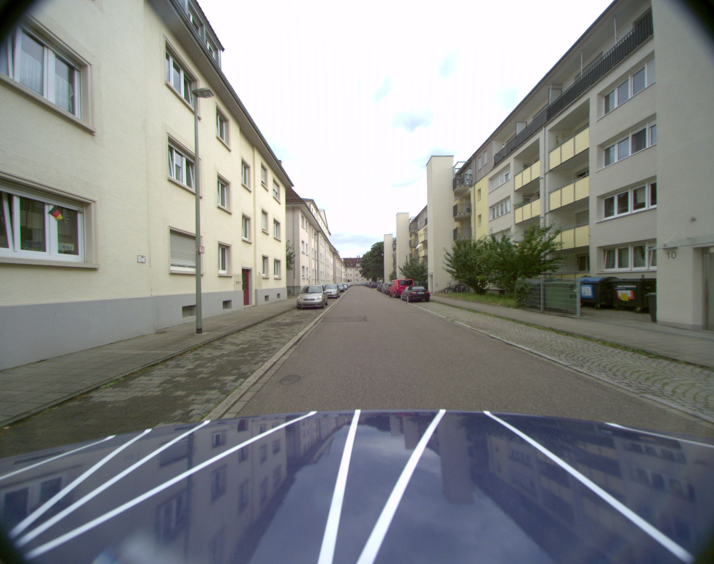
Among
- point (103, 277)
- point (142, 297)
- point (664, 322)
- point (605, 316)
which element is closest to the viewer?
point (103, 277)

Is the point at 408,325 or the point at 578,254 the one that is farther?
the point at 578,254

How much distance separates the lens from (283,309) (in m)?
15.2

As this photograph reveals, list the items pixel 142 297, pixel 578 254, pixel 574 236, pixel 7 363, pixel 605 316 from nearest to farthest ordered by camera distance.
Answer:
pixel 7 363
pixel 142 297
pixel 605 316
pixel 574 236
pixel 578 254

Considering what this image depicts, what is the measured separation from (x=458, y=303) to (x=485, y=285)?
520 cm

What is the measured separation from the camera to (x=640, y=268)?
12.2 meters

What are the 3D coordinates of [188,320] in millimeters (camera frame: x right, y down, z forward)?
(-6353, 1316, 9346)

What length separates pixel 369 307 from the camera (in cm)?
1643

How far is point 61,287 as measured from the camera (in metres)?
5.06

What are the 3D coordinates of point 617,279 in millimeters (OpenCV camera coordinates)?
(13076, -252, 12673)

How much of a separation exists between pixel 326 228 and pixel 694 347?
49671 mm

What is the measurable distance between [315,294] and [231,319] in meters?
5.54

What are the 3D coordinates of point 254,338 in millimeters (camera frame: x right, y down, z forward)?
(-3259, 1679, 7881)

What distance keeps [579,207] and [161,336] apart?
73.9 ft

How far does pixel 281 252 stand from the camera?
2048cm

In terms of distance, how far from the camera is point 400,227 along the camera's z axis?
53.5 meters

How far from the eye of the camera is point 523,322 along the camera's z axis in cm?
982

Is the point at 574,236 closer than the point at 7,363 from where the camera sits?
No

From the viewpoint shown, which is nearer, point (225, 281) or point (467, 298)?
point (225, 281)

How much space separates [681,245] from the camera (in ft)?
23.2

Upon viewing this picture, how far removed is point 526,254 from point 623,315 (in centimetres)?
541

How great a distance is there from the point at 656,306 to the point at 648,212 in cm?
662

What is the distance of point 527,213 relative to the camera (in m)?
19.3
